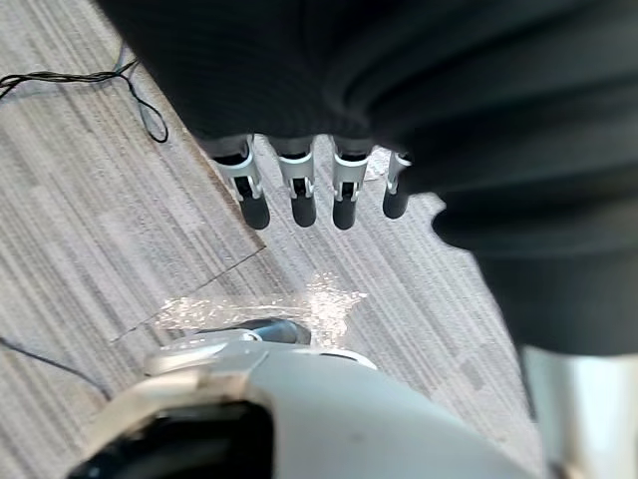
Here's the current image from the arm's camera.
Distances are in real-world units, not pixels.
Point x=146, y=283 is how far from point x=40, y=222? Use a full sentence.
The distance of point x=40, y=222 from point x=146, y=283 is about 8.0 in.

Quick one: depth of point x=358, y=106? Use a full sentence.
From where the picture was taken, point x=358, y=106 is about 2.7 in away.

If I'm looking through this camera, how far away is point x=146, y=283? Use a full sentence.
Looking through the camera, point x=146, y=283 is about 20.9 in away.

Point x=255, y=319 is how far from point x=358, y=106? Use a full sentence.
A string stretched from point x=358, y=106 to point x=255, y=319 would measure 20.8 in.

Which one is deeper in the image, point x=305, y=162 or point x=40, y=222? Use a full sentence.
Between point x=40, y=222 and point x=305, y=162, the greater distance from the camera belongs to point x=40, y=222.

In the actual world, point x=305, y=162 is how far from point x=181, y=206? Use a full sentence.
Point x=181, y=206 lies at a distance from point x=305, y=162 of about 18.9 in.

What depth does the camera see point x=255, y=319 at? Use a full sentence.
The distance between the lens and point x=255, y=319 is 21.7 in.

